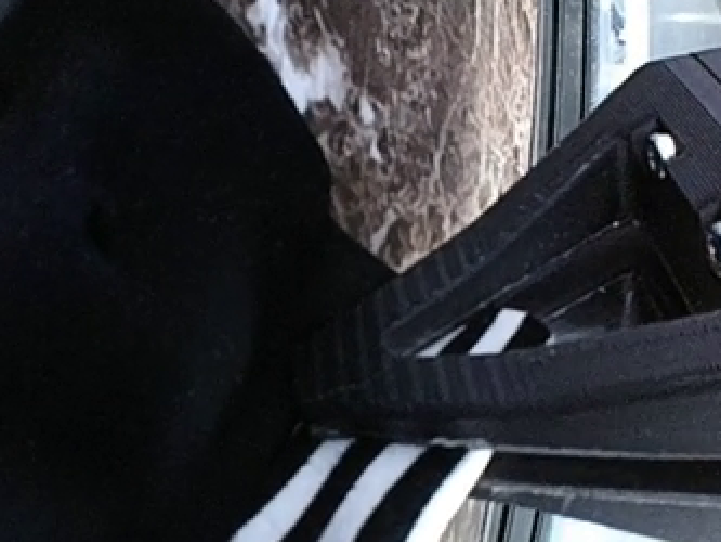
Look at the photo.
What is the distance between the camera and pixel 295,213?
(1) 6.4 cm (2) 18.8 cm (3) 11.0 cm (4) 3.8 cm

3

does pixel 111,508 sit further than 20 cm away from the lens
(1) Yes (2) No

2

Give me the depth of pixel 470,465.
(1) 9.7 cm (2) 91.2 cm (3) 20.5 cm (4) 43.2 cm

1

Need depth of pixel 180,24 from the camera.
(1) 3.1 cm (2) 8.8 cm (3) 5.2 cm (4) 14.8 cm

2

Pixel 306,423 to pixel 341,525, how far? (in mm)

19 mm

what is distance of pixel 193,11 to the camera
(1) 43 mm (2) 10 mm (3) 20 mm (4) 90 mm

4

